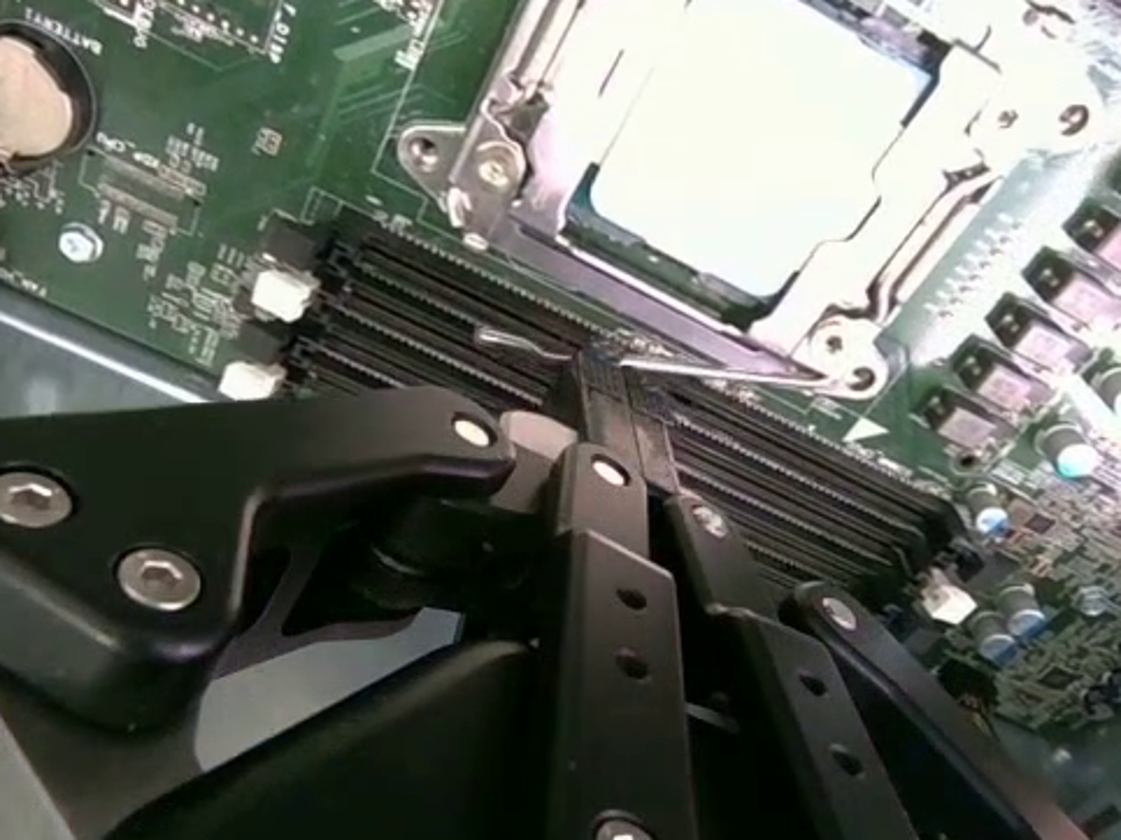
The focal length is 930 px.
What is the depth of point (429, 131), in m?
0.159
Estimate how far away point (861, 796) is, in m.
0.079
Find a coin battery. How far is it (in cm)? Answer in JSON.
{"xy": [12, 94], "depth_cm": 15.4}
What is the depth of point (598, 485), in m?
0.115
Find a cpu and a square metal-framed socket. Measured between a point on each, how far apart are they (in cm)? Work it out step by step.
Cpu: pixel (768, 115), depth ≈ 14.8 cm
Square metal-framed socket: pixel (491, 140), depth ≈ 15.5 cm
Offset in the image plane ≈ 4.5 cm
Depth offset = 15.5 - 14.8 = 0.7 cm
Total distance = √(offset in the image plane² + depth offset²) = √(4.5² + 0.7²) = 4.6 cm
